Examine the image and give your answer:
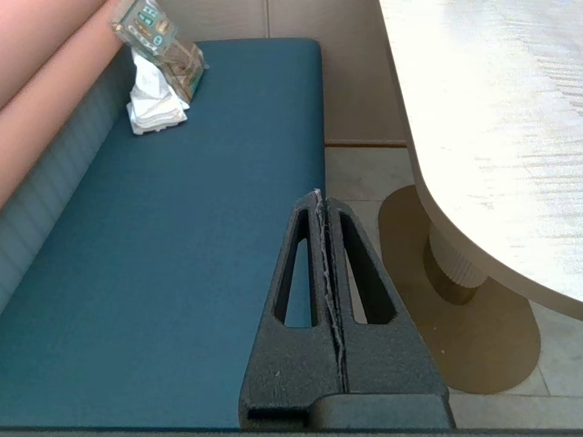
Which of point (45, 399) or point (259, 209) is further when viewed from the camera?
point (259, 209)

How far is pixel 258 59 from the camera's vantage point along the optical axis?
4.077 ft

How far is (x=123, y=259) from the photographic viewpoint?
0.715 metres

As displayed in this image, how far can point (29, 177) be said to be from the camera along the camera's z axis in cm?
71.5

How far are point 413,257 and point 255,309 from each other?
0.715 m

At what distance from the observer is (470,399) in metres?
0.912

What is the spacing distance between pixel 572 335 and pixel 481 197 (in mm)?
918

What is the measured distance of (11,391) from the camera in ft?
1.845

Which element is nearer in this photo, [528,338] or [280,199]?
[280,199]

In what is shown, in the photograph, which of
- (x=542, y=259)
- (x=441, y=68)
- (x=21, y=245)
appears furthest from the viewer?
(x=21, y=245)

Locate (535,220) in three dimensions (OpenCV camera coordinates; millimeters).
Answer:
(205, 2, 333)

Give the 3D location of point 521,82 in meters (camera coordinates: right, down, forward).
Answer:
(0.285, -0.169, 0.494)

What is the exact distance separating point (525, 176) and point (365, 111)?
1279mm

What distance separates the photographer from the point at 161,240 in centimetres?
74.3

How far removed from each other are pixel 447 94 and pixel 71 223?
0.717m

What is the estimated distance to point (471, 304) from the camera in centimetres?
107.3

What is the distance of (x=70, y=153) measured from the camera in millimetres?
839

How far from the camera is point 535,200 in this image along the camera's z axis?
1.148 feet

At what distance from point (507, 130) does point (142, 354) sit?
1.872ft

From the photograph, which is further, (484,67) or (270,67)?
(270,67)

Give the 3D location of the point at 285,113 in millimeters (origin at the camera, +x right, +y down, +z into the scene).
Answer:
(-16, -274, 1030)

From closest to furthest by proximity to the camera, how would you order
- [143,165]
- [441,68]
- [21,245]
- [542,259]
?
[542,259]
[441,68]
[21,245]
[143,165]

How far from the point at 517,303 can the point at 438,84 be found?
0.818 metres
